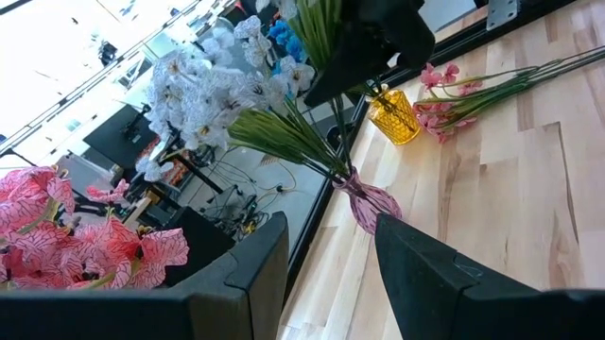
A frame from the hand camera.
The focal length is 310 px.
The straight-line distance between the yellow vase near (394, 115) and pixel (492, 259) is 0.29 m.
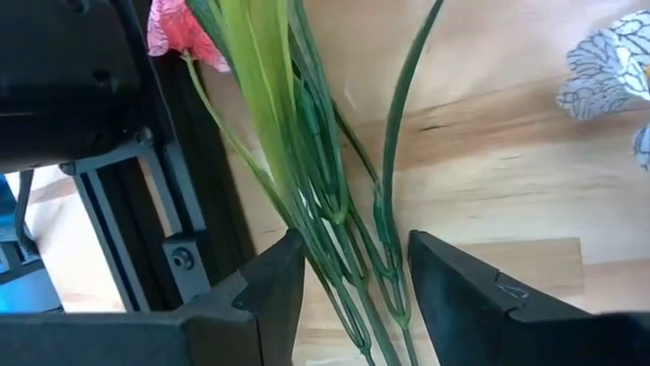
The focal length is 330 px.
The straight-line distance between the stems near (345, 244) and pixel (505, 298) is 0.05 m.
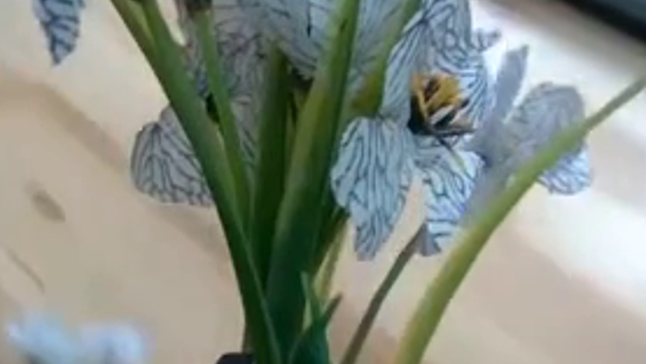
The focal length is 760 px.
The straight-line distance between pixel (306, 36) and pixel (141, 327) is 0.23 m.
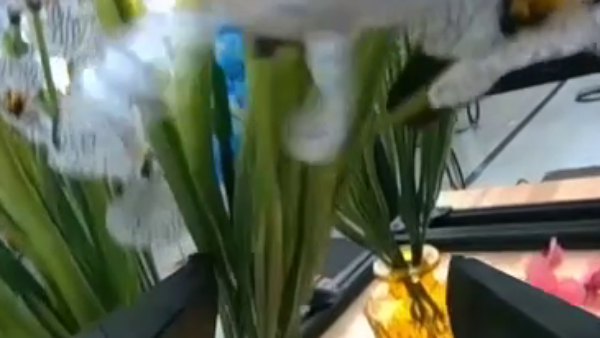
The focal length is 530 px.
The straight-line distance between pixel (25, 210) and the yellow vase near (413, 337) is 0.27 m.
